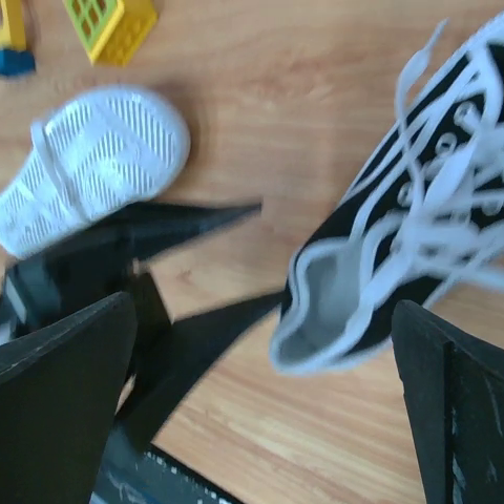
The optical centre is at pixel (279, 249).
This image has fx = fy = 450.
Along the camera's axes (x forward, y left, z up), how many cm is the shoe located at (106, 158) from the gripper's fingertips in x, in y, and in z? Make each value positive if it lies on that axis's positive side of the fingertips. (21.2, 13.4, 9.1)
